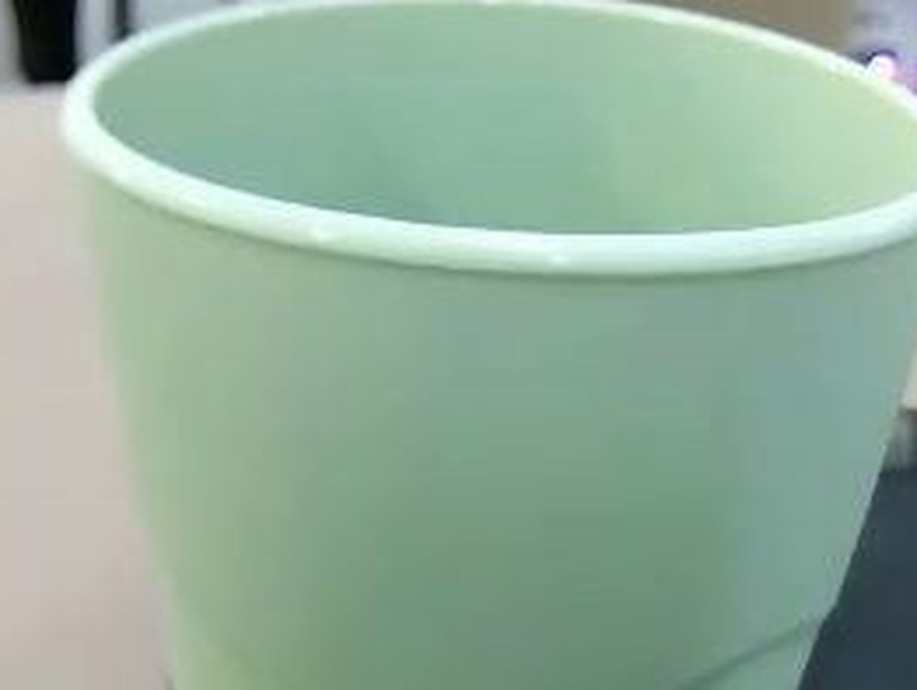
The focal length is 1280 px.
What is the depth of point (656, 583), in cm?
10.1
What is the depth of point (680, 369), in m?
0.089
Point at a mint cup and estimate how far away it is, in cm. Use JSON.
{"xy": [519, 299], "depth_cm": 8.4}
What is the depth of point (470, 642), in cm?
10.3
